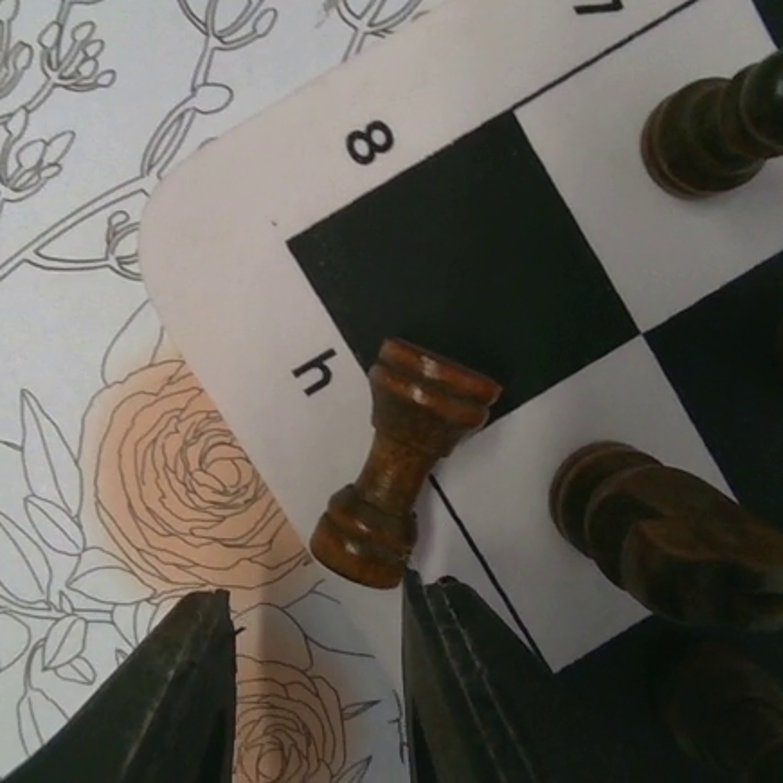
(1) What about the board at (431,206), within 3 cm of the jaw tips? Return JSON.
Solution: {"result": false}
